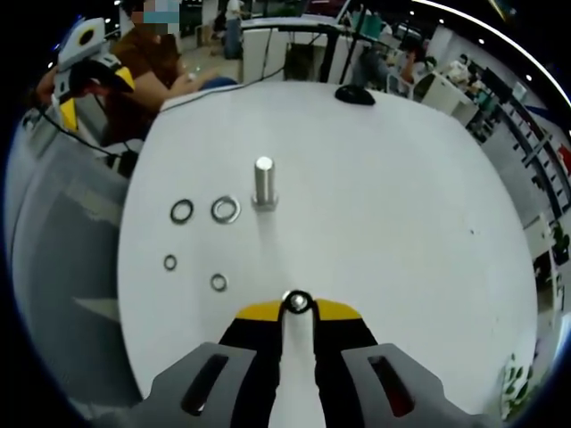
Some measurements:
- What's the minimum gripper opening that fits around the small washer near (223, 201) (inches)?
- Roughly 1.4 inches.
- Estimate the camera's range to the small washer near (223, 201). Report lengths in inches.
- Roughly 8.7 inches.
